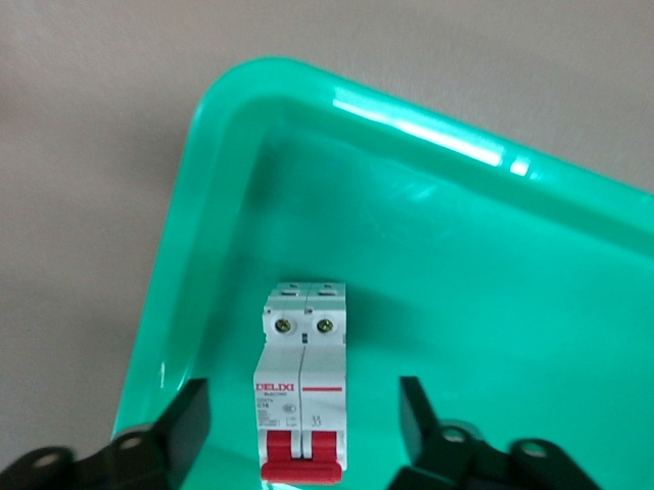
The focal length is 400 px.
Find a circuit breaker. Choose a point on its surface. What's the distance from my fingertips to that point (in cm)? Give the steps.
Where the fingertips would meet: pixel (303, 390), depth ≈ 16.4 cm
Circuit breaker: pixel (302, 393), depth ≈ 14.8 cm
Ahead = object depth - fingertip depth = 14.8 - 16.4 = -1.6 cm
Right of the fingertips ≈ 0.1 cm
Down from the fingertips ≈ -0.5 cm
Straight-line distance = √(ahead² + right² + down²) = √((-1.6)² + 0.1² + (-0.5)²) = 1.7 cm
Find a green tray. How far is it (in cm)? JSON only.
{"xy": [236, 154], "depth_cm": 17.9}
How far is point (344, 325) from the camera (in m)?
0.164
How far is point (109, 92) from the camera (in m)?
0.188
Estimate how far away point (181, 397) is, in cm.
13.5
